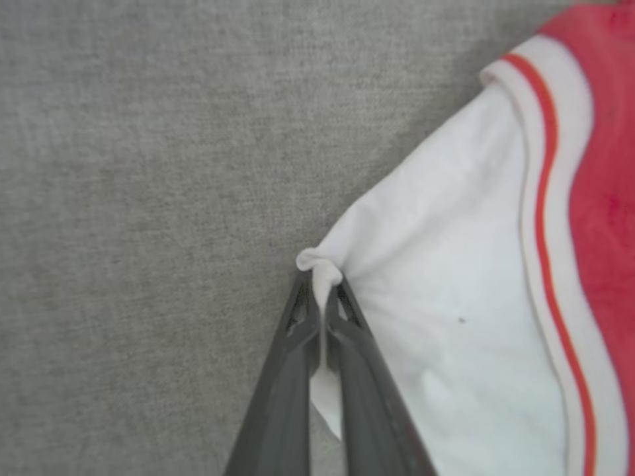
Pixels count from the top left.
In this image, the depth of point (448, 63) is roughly 9 centimeters.
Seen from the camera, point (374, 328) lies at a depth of 9 centimeters.
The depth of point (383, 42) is 9 centimeters.
